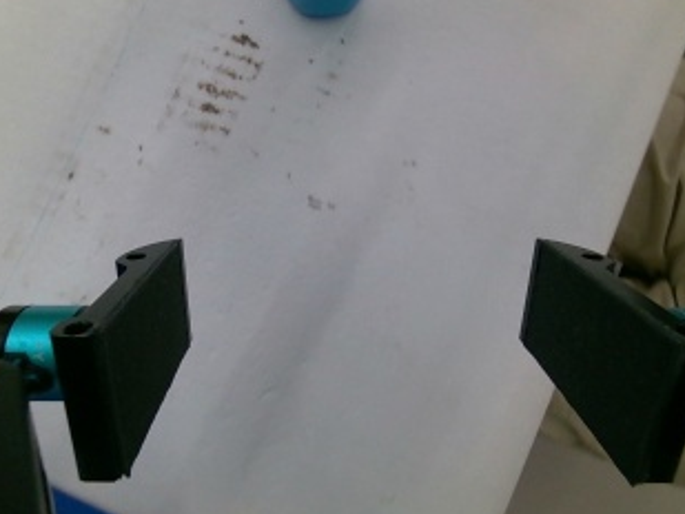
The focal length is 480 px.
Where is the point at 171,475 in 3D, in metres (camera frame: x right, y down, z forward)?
(-0.091, 0.116, 0.249)

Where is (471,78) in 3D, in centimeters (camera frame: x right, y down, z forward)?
(7.5, -10.5, 28.7)

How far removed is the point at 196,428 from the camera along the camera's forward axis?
253 mm

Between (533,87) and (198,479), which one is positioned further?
(533,87)

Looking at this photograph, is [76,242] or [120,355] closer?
[120,355]

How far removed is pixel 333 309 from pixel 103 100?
0.579ft

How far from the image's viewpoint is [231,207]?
0.266 metres

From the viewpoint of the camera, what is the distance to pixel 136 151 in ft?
0.869

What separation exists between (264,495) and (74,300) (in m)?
0.147

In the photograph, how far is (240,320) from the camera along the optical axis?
10.26 inches

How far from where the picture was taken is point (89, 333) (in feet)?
0.219

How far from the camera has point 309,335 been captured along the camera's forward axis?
10.35 inches

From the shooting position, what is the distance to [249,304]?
0.262 m

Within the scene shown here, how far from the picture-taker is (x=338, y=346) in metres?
0.264

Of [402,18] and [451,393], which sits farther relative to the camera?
[402,18]

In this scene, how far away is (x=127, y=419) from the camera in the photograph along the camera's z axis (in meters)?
0.075

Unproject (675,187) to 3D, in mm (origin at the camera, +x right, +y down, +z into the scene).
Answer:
(278, -59, 418)

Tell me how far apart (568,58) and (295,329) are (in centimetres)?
22.6

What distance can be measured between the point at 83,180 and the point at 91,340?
23.0 centimetres

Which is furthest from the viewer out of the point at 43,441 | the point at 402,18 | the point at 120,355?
the point at 402,18

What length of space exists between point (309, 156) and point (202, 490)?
0.191m

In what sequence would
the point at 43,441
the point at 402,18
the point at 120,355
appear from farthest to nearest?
the point at 402,18 > the point at 43,441 > the point at 120,355

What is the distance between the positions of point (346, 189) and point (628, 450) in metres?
0.212
